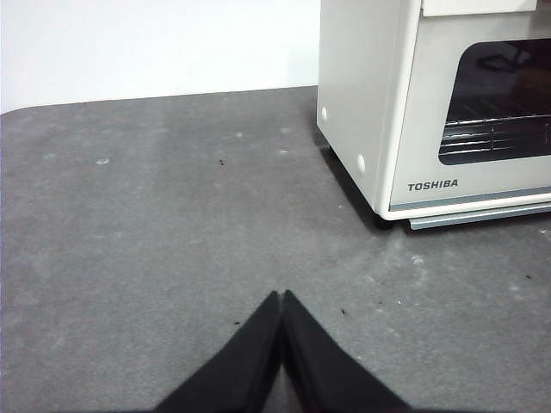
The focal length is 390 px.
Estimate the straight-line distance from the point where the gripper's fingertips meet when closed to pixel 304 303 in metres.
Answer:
0.165

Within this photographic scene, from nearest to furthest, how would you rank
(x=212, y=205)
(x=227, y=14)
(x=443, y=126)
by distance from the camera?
(x=443, y=126), (x=212, y=205), (x=227, y=14)

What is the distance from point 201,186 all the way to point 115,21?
0.378 m

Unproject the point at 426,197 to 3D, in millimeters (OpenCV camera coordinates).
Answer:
(117, -8, 318)

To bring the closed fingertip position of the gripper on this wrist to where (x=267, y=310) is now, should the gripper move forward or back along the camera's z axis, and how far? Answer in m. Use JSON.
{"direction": "back", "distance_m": 0.018}

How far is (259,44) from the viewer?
0.685 m

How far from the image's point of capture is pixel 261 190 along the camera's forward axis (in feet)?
1.376

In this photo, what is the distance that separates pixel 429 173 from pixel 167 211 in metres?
0.245

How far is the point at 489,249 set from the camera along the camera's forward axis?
330 millimetres

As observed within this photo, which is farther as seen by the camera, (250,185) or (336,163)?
(336,163)

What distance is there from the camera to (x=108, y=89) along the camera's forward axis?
2.225ft

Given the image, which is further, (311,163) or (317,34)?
(317,34)

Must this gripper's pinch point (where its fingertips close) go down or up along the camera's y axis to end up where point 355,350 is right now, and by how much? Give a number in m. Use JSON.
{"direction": "down", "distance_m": 0.062}

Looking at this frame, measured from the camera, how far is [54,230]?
36.6cm

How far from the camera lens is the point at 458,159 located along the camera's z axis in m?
0.306

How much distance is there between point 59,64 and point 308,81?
42.5 centimetres

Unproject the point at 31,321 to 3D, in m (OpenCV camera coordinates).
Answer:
(-0.175, 0.080, 0.274)

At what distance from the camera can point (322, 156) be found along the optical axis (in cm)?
48.9

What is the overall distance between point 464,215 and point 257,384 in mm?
300

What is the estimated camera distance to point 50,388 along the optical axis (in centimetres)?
23.0

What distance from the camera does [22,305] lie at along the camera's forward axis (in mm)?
287

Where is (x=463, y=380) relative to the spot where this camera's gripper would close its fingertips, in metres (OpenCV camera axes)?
(0.105, 0.072, 0.107)

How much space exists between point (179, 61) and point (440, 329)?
1.974 feet

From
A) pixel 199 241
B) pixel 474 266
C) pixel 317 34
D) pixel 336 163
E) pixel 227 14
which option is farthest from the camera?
pixel 317 34

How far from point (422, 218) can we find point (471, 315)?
0.089 metres

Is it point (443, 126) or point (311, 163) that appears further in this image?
point (311, 163)

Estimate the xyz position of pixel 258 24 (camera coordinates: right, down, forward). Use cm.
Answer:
(-4.0, -31.1, 66.7)
